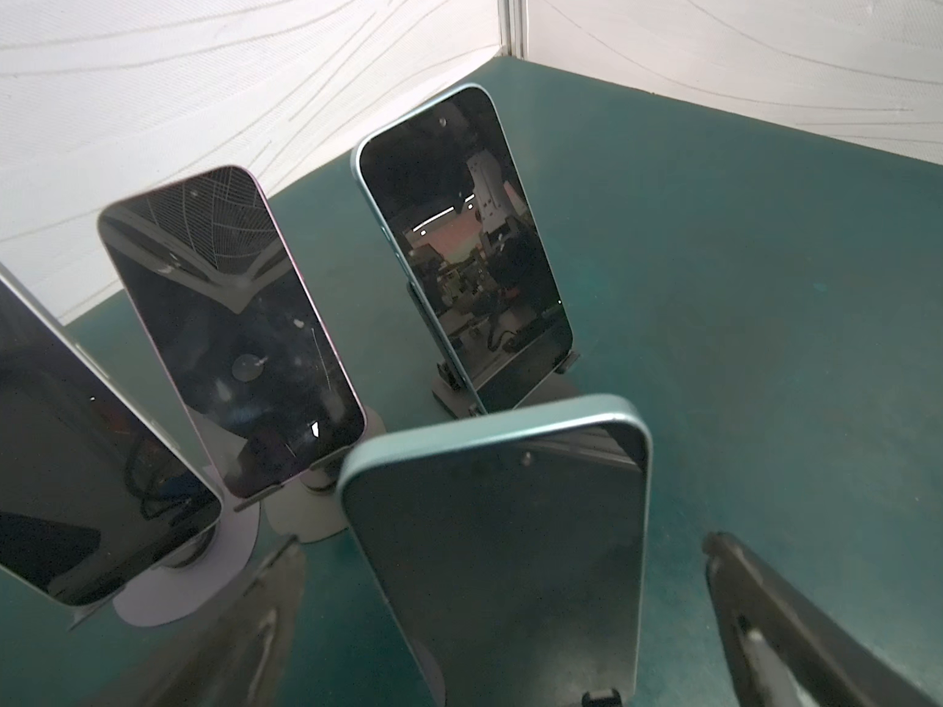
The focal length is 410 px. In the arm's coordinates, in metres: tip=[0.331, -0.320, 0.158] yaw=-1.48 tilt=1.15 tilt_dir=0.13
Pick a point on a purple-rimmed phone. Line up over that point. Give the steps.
Purple-rimmed phone: pixel (228, 329)
Where the gripper would land: (504, 573)
Offset right in the image ≈ -0.134 m
Offset up in the image ≈ 0.105 m
Image right, in the arm's axes = (cos(yaw), sin(yaw)) = (cos(-1.48), sin(-1.48)) = (0.091, -0.996)
Image up, in the arm's axes = (-sin(yaw), cos(yaw)) = (0.996, 0.091)
Move = offset right * image right + offset up * image up = -0.134 * (0.091, -0.996) + 0.105 * (0.996, 0.091) = (0.092, 0.143) m
Goal = tip + move = (0.331, -0.320) + (0.092, 0.143) = (0.423, -0.177) m
Length of the move = sqrt(0.092^2 + 0.143^2) = 0.170 m
Lined up before moving (within 0.02 m)? 0.170 >= 0.02, so no
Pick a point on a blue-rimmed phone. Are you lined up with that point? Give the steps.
Blue-rimmed phone: pixel (463, 254)
Where the gripper would land: (504, 573)
Offset right in the image ≈ -0.018 m
Offset up in the image ≈ 0.124 m
Image right, in the arm's axes = (cos(yaw), sin(yaw)) = (cos(-1.48), sin(-1.48)) = (0.091, -0.996)
Image up, in the arm's axes = (-sin(yaw), cos(yaw)) = (0.996, 0.091)
Move = offset right * image right + offset up * image up = -0.018 * (0.091, -0.996) + 0.124 * (0.996, 0.091) = (0.122, 0.029) m
Goal = tip + move = (0.331, -0.320) + (0.122, 0.029) = (0.453, -0.291) m
Length of the move = sqrt(0.122^2 + 0.029^2) = 0.125 m
Lined up (within 0.02 m)? 0.125 >= 0.02, so no
